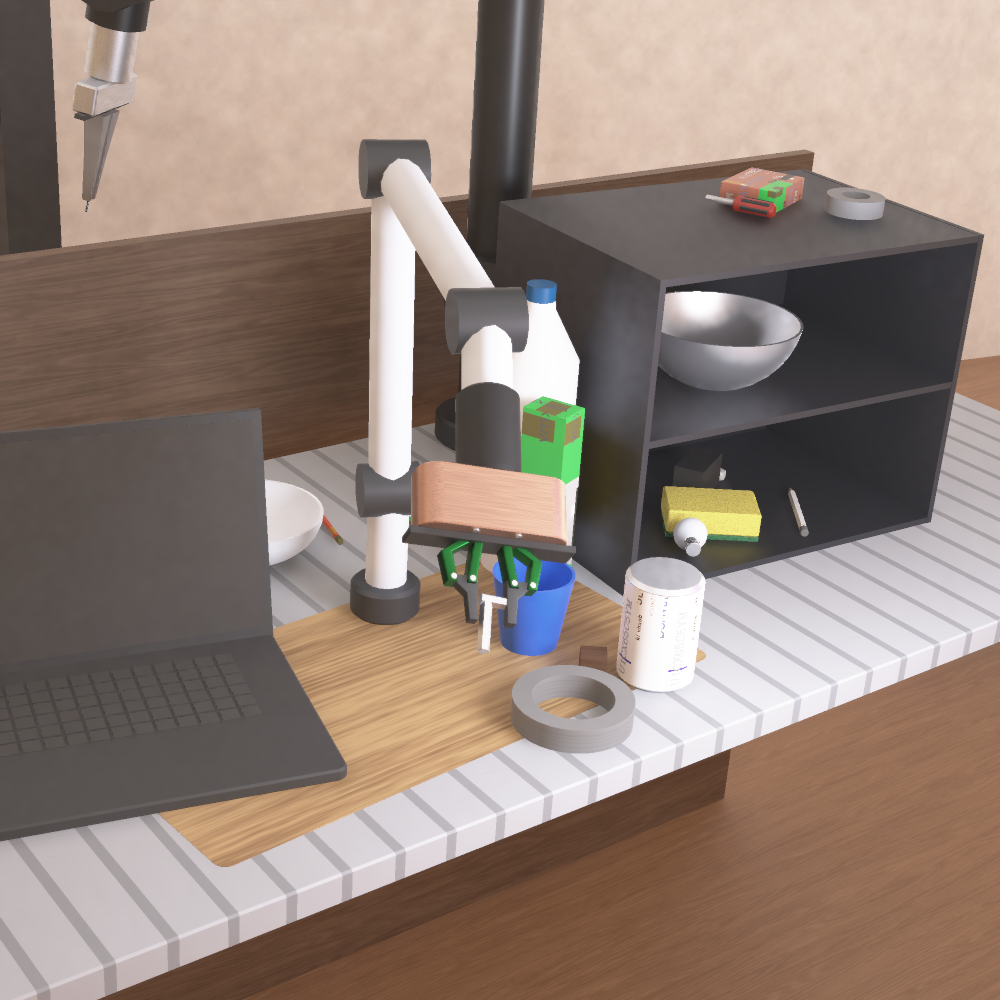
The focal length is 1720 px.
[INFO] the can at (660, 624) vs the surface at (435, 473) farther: the can at (660, 624)
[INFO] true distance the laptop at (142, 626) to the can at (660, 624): 48 cm
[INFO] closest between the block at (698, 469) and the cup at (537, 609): the cup
